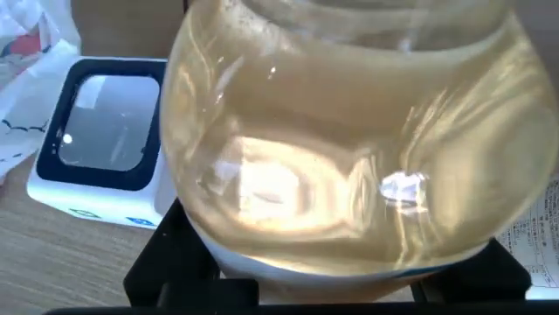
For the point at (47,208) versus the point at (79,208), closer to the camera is the point at (79,208).
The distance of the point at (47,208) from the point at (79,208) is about 2.8 inches.
